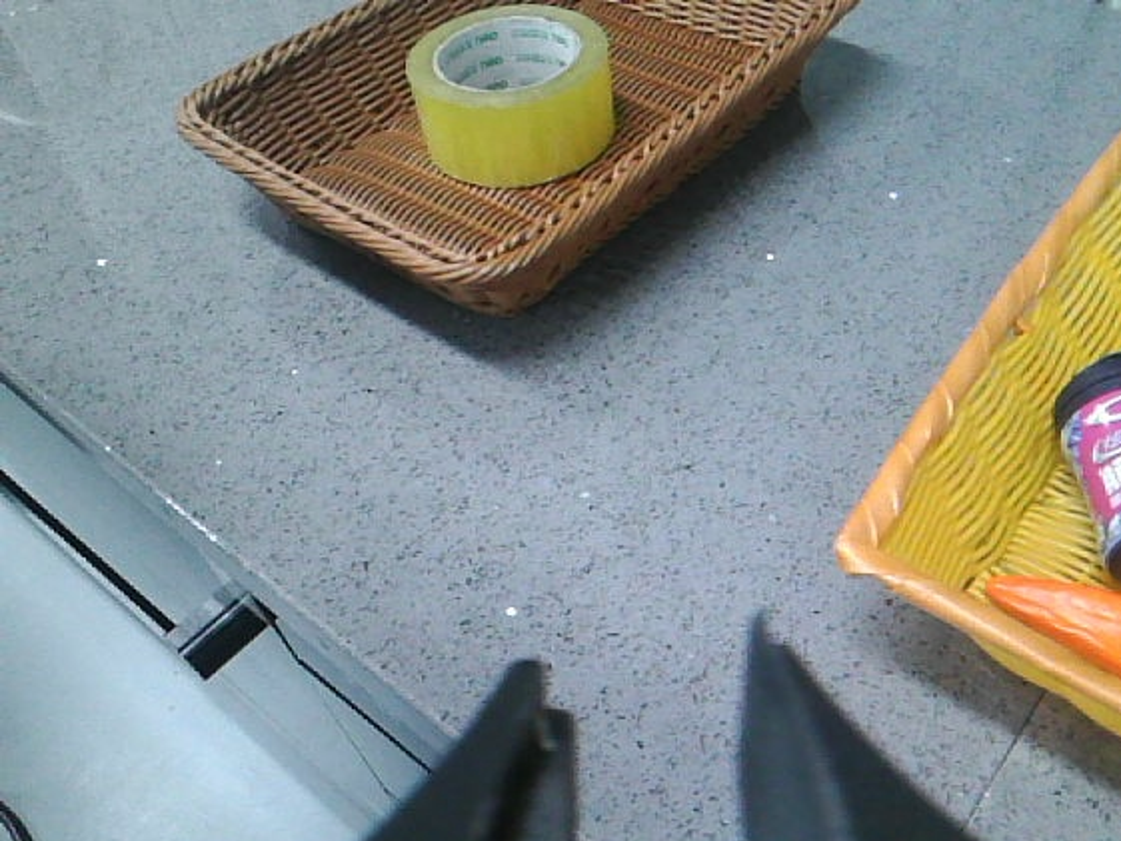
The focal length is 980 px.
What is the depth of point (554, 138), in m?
0.525
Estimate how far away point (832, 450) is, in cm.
42.9
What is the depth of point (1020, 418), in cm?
38.8
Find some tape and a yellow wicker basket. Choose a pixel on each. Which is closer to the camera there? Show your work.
Tape: at (526, 128), depth ≈ 51.6 cm
Yellow wicker basket: at (974, 498), depth ≈ 36.4 cm
Depths: 36.4 < 51.6
Closer: yellow wicker basket
